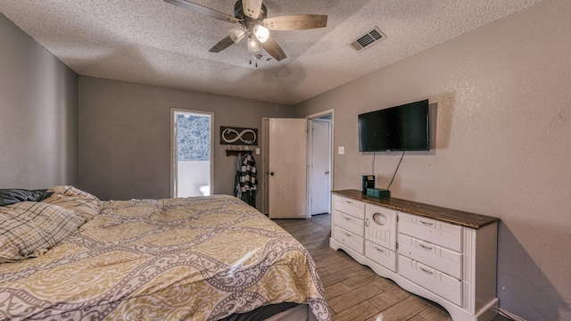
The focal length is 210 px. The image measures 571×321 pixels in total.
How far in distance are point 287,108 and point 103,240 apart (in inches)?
151

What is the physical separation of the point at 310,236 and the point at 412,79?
245 centimetres

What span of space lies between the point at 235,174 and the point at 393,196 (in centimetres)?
268

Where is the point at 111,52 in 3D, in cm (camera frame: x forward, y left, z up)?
(249, 209, 130)

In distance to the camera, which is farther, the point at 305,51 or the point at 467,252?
the point at 305,51

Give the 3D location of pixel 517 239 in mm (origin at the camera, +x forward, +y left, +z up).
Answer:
(1594, -1780, -605)

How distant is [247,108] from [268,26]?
2546 millimetres

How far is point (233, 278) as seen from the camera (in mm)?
1012

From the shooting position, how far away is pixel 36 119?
7.04 ft

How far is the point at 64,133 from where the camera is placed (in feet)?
8.75

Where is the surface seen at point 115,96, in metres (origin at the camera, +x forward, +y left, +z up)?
(3.17, 2.59, 0.97)

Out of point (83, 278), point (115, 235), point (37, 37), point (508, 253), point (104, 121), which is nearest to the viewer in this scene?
point (83, 278)

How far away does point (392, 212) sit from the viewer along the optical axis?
205 centimetres

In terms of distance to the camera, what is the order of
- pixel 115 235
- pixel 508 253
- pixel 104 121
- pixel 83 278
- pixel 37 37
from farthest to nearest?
pixel 104 121
pixel 37 37
pixel 508 253
pixel 115 235
pixel 83 278

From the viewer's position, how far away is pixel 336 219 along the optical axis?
274 cm

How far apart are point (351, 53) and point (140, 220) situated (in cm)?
275

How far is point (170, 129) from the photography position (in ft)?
11.4

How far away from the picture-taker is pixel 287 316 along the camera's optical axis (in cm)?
116

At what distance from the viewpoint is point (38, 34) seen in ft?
6.77

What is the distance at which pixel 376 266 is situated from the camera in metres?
2.16

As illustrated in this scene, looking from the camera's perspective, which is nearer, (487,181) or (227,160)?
(487,181)

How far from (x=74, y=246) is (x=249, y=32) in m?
1.83
